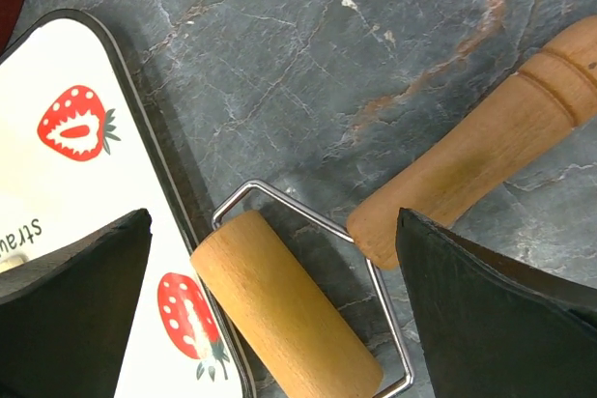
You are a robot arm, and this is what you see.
- the wooden handle seen at [589, 64] side relative to gripper (left/right): right
- the wooden handle seen at [589, 64] along-axis distance ahead of gripper: 28 mm
